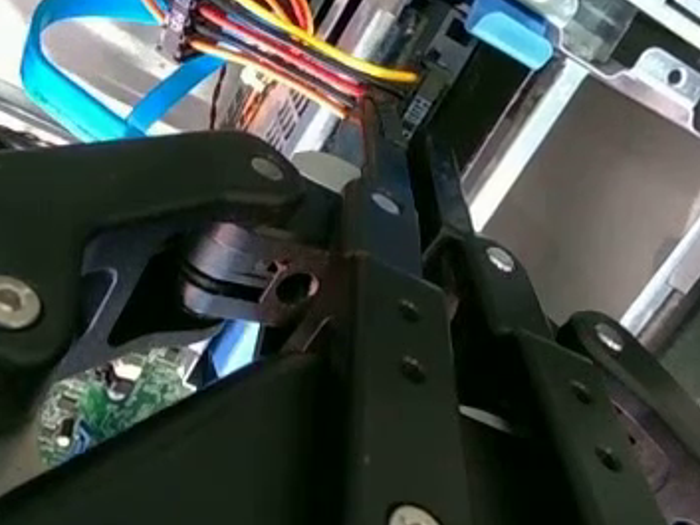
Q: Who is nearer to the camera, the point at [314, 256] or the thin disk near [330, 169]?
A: The point at [314, 256]
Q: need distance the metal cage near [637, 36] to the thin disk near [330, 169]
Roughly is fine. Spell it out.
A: Sixty-nine millimetres
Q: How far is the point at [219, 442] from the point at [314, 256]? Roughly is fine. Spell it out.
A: Forty-five millimetres
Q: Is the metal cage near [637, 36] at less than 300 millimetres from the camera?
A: Yes
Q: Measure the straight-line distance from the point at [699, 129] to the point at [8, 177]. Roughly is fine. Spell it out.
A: One hundred thirty-seven millimetres
